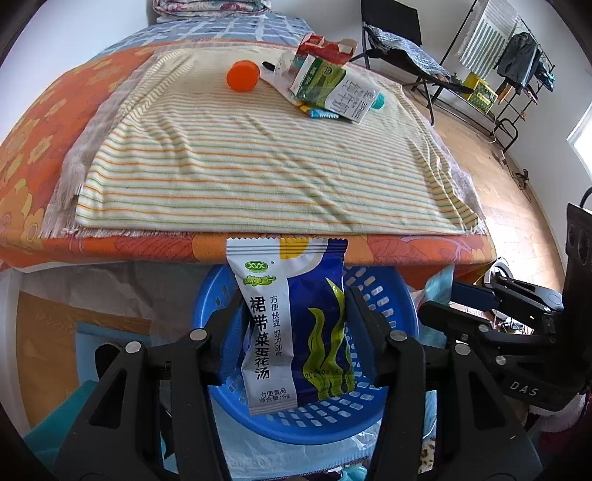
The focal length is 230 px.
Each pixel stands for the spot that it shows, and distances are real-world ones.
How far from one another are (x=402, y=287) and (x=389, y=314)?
44mm

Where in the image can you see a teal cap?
[378, 100]

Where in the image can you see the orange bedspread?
(37, 129)

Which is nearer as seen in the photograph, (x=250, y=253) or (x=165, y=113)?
(x=250, y=253)

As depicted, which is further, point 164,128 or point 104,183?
point 164,128

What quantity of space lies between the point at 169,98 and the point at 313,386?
35.0cm

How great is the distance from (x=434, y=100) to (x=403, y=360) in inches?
77.79

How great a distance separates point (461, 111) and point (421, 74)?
1.546 m

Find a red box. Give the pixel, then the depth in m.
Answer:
(322, 44), 0.226 m

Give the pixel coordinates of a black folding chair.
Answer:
[394, 20]

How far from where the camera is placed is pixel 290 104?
0.283m

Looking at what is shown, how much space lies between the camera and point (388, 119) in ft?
1.145

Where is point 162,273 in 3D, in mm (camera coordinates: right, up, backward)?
(-291, -87, -426)

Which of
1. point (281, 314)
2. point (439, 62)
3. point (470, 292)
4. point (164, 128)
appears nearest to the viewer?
point (281, 314)

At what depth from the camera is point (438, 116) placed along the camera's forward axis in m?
1.375

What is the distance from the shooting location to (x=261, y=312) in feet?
0.321

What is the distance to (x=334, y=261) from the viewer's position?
0.119 metres

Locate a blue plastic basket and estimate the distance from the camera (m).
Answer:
(389, 296), 0.275 m

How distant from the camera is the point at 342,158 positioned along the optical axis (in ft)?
0.820

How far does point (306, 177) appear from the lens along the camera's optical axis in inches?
8.82

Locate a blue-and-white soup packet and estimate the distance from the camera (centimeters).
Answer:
(292, 326), 10.2 centimeters

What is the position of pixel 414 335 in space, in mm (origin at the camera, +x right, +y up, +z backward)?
(139, -121, -227)

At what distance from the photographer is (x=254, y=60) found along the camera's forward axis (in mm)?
346
